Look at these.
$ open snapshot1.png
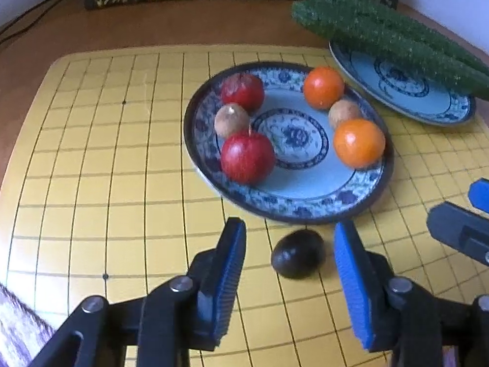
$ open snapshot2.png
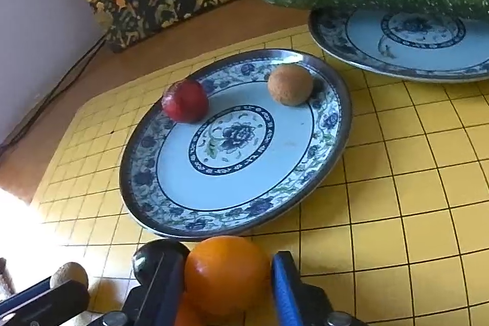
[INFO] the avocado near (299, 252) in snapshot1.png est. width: 3 centimetres
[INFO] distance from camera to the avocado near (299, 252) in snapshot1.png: 14 centimetres
